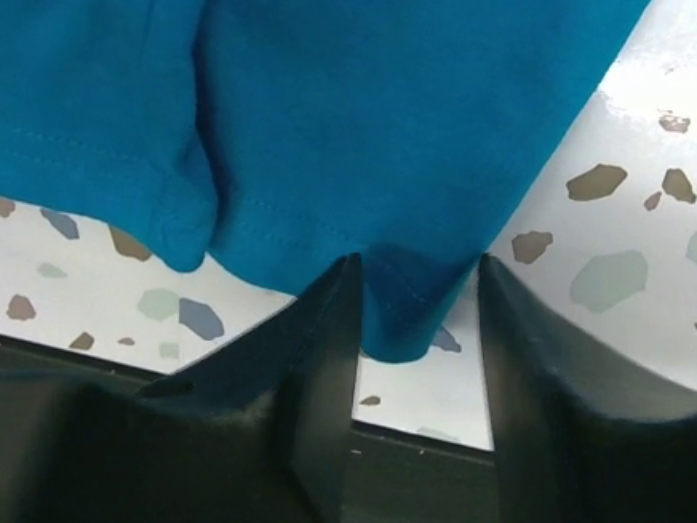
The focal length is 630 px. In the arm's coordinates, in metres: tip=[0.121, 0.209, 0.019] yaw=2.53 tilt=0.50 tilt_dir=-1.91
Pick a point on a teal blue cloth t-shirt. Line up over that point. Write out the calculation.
Teal blue cloth t-shirt: at (278, 39)
Where the gripper would land: (423, 260)
Offset right in the picture ≈ -0.032 m
Offset up in the picture ≈ 0.053 m
Picture right, in the arm's axes = (cos(yaw), sin(yaw)) = (cos(2.53), sin(2.53)) = (-0.819, 0.574)
Picture up, in the arm's axes = (-sin(yaw), cos(yaw)) = (-0.574, -0.819)
Move = offset right · picture right + offset up · picture up = -0.032 · (-0.819, 0.574) + 0.053 · (-0.574, -0.819) = (-0.004, -0.062) m
Target = tip + move = (0.121, 0.209) + (-0.004, -0.062) = (0.117, 0.147) m
Distance to move = √((-0.004)² + (-0.062)²) = 0.062 m
Lined up to begin with (within 0.02 m)? 0.062 ≥ 0.02, so no
